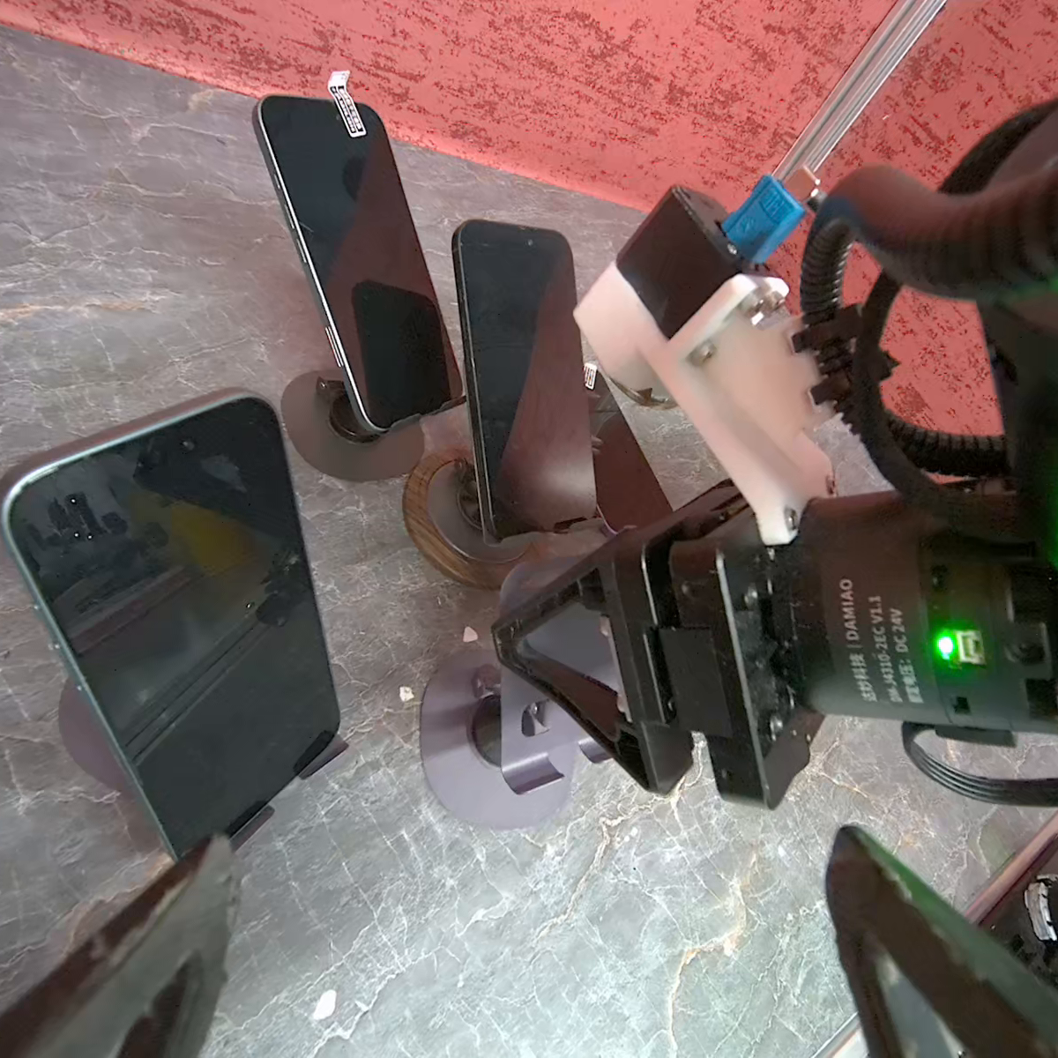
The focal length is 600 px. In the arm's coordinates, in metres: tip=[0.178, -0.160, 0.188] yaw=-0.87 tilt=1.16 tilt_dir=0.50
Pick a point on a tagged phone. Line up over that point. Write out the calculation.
Tagged phone: at (361, 265)
Spot straight below the gripper: (318, 955)
Error right in the picture: about -0.050 m, ignoring height (the point only appears right of the landing spot because of the viewpoint)
Error up in the picture: about 0.258 m
Picture right, in the arm's axes = (cos(yaw), sin(yaw)) = (cos(-0.87), sin(-0.87)) = (0.645, -0.764)
Picture up, in the arm's axes = (-sin(yaw), cos(yaw)) = (0.764, 0.645)
Move = error right * picture right + error up * picture up = -0.050 * (0.645, -0.764) + 0.258 * (0.764, 0.645) = (0.165, 0.205) m
New position = tip + move = (0.178, -0.160) + (0.165, 0.205) = (0.343, 0.045) m
Length of the move = sqrt(0.165^2 + 0.205^2) = 0.263 m
Lined up to begin with (within 0.02 m)? 0.263 >= 0.02, so no
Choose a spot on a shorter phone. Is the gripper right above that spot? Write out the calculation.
Shorter phone: at (517, 384)
Spot straight below the gripper: (318, 955)
Error right in the picture: about 0.036 m
Error up in the picture: about 0.219 m
Picture right, in the arm's axes = (cos(yaw), sin(yaw)) = (cos(-0.87), sin(-0.87)) = (0.645, -0.764)
Picture up, in the arm's axes = (-sin(yaw), cos(yaw)) = (0.764, 0.645)
Move = error right * picture right + error up * picture up = 0.036 * (0.645, -0.764) + 0.219 * (0.764, 0.645) = (0.191, 0.114) m
New position = tip + move = (0.178, -0.160) + (0.191, 0.114) = (0.369, -0.046) m
Length of the move = sqrt(0.191^2 + 0.114^2) = 0.222 m
Lined up (within 0.02 m)? 0.222 >= 0.02, so no
